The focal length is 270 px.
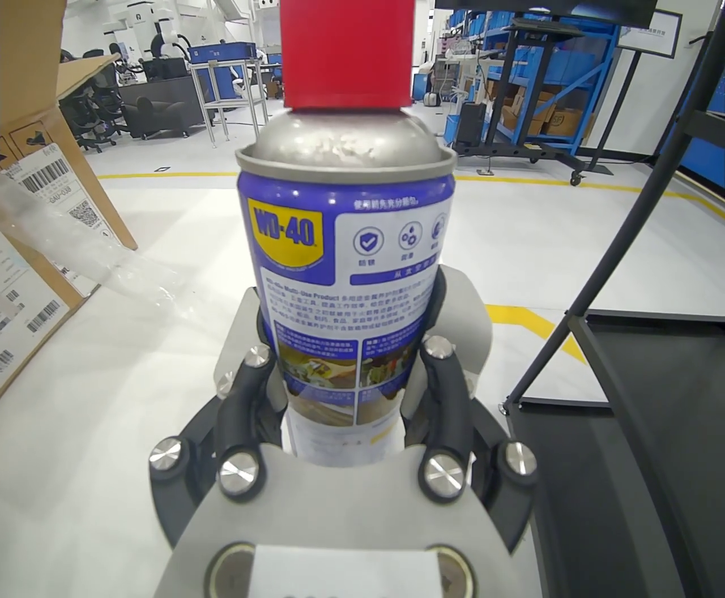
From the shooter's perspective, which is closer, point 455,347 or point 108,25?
point 455,347

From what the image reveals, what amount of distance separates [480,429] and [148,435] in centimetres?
20.8

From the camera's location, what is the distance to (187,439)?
0.236 feet

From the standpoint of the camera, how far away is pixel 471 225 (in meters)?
1.654

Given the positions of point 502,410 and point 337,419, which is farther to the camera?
point 502,410

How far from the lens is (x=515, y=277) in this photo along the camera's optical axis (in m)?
1.282

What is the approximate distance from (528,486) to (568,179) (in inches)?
115.71

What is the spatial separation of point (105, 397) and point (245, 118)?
5083mm

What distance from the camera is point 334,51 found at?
6.2 centimetres

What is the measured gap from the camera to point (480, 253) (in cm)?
143.8

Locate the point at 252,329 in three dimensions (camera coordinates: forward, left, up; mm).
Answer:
(95, 35, -13)

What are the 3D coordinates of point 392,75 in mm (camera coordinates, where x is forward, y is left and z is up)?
(65, -10, 55)

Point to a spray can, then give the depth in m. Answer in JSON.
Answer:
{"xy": [345, 239], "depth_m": 0.065}

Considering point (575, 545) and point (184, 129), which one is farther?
point (184, 129)

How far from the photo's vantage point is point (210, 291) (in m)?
0.275

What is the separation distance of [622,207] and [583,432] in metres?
1.983

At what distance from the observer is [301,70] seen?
0.216ft

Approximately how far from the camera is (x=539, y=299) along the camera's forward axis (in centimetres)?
117.4
